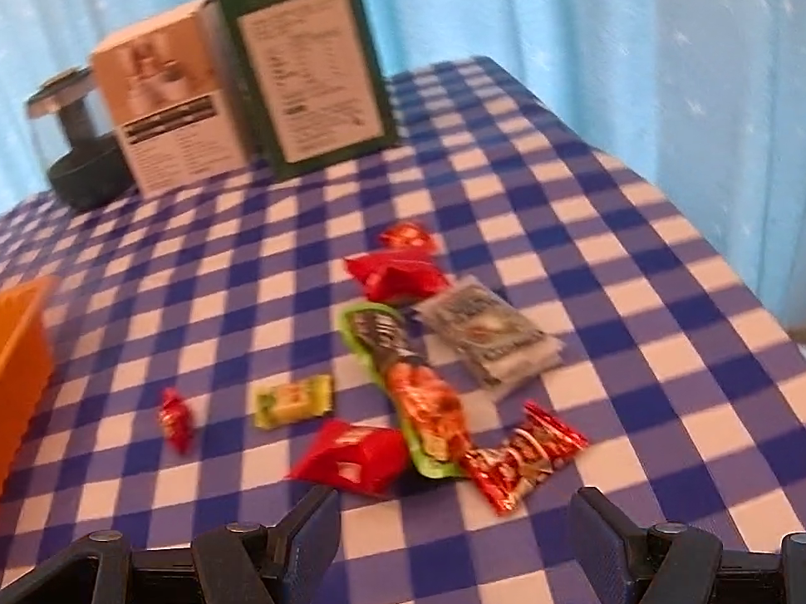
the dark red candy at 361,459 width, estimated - 3 centimetres
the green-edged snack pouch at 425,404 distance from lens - 29 centimetres
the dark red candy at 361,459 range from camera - 28 centimetres
